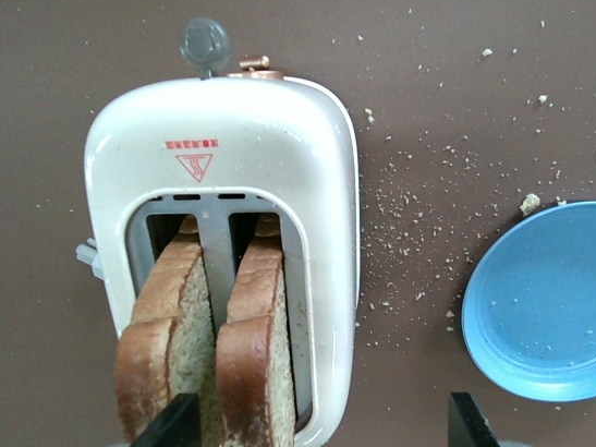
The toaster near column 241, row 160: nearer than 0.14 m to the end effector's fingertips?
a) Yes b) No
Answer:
a) Yes
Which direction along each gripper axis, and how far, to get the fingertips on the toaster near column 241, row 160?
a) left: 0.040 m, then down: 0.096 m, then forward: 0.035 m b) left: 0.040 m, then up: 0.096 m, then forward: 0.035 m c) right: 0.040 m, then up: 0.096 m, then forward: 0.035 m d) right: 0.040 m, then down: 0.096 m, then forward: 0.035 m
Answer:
b) left: 0.040 m, then up: 0.096 m, then forward: 0.035 m
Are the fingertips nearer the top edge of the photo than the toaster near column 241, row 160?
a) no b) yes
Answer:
a) no
